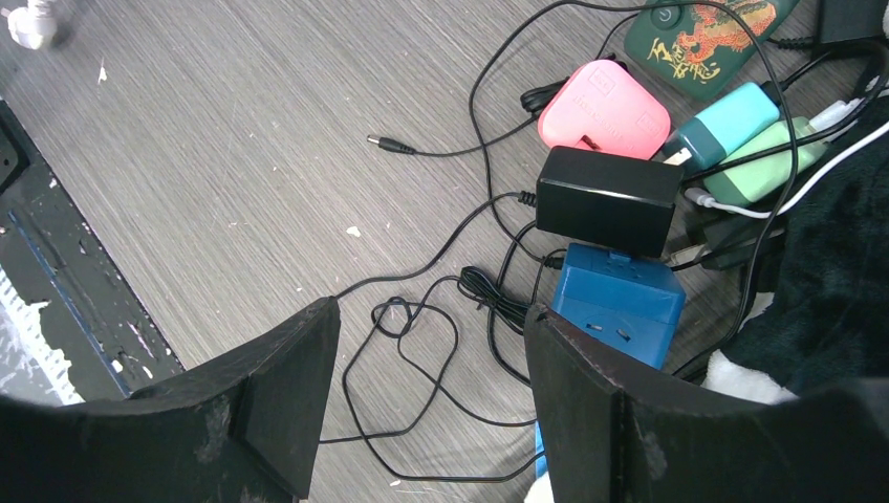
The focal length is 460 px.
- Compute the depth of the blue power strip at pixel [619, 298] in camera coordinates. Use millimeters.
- about 222 millimeters
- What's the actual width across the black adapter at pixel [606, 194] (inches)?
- about 2.7 inches
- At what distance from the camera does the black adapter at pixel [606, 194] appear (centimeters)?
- about 22.8 centimeters
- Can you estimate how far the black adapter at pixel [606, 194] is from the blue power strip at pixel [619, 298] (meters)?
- about 0.052 meters
